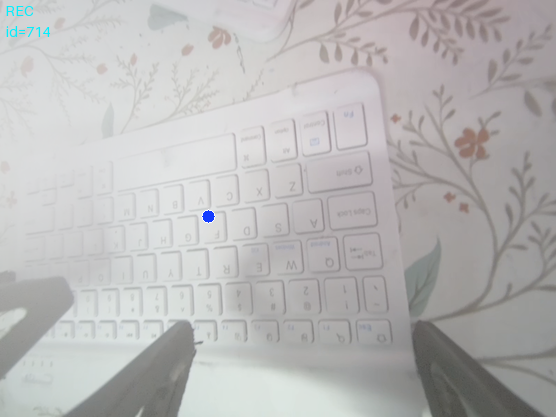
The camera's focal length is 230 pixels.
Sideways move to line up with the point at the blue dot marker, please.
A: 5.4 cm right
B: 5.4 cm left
B
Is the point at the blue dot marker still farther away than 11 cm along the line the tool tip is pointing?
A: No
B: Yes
A
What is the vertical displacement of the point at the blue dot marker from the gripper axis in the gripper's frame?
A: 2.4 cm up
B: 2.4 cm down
A
